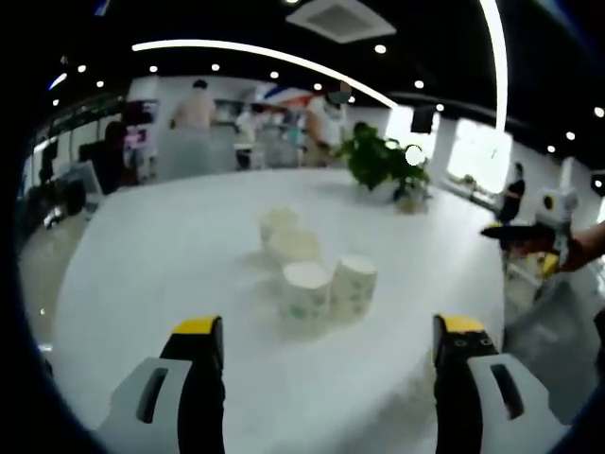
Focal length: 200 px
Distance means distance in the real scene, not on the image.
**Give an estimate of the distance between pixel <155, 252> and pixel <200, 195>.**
36.7 centimetres

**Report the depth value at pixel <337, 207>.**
67.5 centimetres

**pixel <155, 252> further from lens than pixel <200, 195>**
No

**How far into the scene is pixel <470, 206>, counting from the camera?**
127.8 centimetres

